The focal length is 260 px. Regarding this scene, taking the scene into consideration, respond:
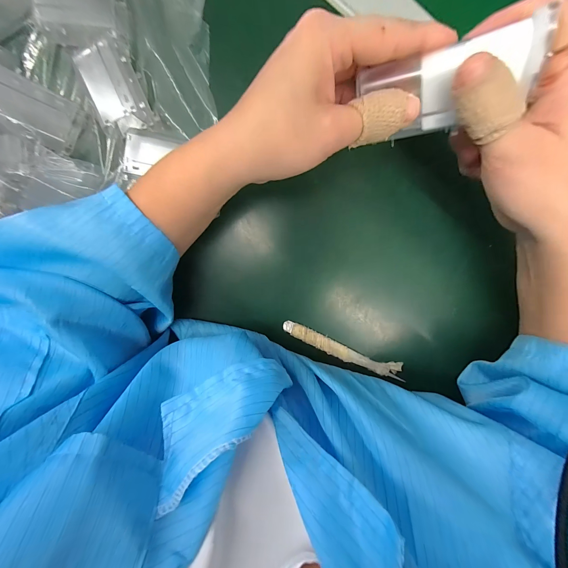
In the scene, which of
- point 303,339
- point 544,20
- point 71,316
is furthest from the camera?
point 303,339

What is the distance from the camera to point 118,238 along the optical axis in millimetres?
156

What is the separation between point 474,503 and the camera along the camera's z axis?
158 mm

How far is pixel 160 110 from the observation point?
214mm

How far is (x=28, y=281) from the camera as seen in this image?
160mm

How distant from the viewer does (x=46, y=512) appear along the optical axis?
0.098 meters

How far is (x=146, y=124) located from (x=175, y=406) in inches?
8.62

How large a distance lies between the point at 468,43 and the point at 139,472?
0.268 metres

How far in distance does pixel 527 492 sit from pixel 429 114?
237 mm

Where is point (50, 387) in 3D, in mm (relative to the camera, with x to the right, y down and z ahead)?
(-139, 62, 153)

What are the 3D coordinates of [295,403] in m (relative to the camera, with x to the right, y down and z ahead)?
(0.009, 0.086, 0.185)

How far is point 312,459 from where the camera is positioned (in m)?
0.138

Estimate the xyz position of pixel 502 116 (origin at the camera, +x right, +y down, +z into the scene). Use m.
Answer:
(0.108, -0.082, 0.126)

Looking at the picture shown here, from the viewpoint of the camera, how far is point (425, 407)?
8.13 inches

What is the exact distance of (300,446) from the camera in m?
0.143

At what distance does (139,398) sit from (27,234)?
11.9 cm

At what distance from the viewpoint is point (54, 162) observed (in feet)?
0.640

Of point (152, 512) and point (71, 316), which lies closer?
point (152, 512)

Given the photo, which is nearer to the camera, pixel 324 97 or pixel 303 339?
pixel 324 97

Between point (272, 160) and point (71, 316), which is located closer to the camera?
point (272, 160)

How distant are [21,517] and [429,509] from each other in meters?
0.196

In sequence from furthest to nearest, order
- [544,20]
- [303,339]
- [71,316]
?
[303,339], [71,316], [544,20]

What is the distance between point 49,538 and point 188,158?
0.581 ft
